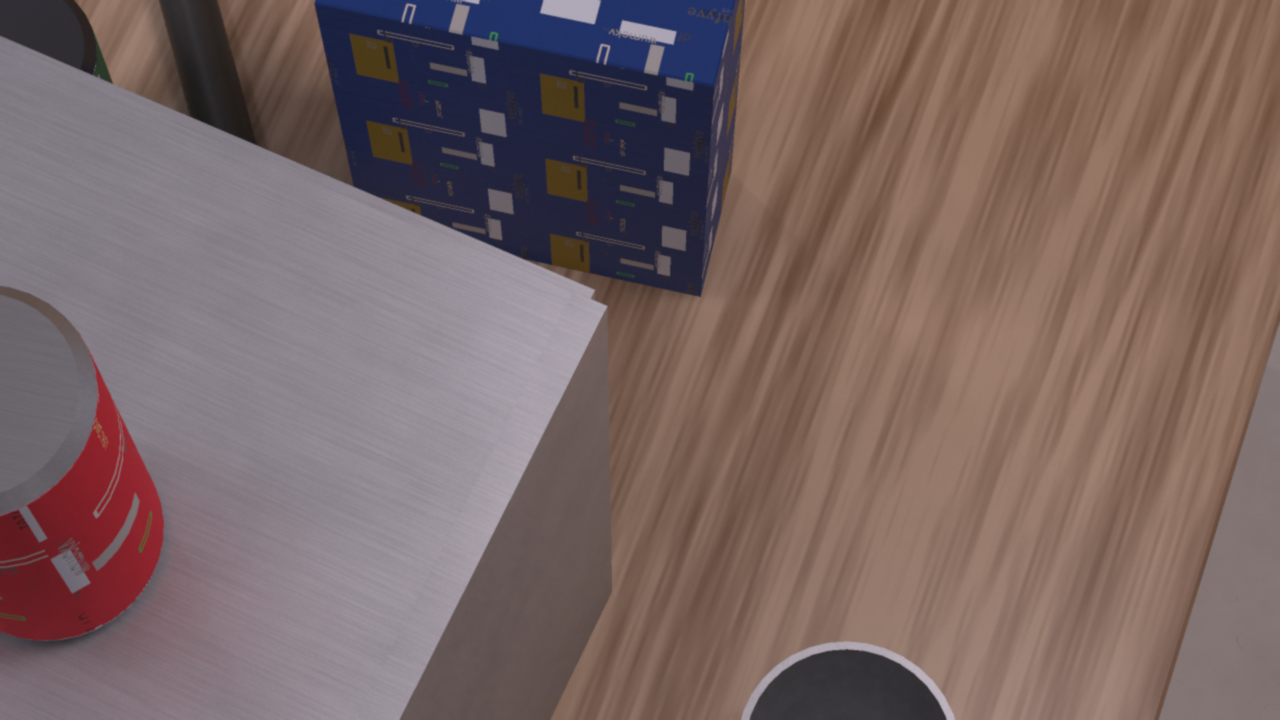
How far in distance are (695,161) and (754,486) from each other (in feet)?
0.530

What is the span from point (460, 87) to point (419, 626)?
298 millimetres

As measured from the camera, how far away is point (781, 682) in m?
1.069

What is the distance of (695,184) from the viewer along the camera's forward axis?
1100 mm

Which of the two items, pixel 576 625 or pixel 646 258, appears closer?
pixel 576 625

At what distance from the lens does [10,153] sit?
0.889 meters

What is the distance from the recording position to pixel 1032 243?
1215 mm

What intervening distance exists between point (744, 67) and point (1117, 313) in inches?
7.77

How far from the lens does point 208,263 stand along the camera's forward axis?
34.46 inches

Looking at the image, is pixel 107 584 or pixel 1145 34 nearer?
pixel 107 584

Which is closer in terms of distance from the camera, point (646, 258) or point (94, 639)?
point (94, 639)

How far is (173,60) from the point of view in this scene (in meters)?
1.245

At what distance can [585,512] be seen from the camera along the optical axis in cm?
100.0

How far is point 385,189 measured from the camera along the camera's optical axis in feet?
3.855

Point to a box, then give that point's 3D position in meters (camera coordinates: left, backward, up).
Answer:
(547, 123), at (0.036, -1.080, 0.091)

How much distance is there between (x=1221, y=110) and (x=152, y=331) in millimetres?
561

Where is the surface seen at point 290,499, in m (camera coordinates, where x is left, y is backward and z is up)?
(0.105, -0.847, -0.042)

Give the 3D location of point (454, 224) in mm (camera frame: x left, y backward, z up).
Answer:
(79, -1193, 58)
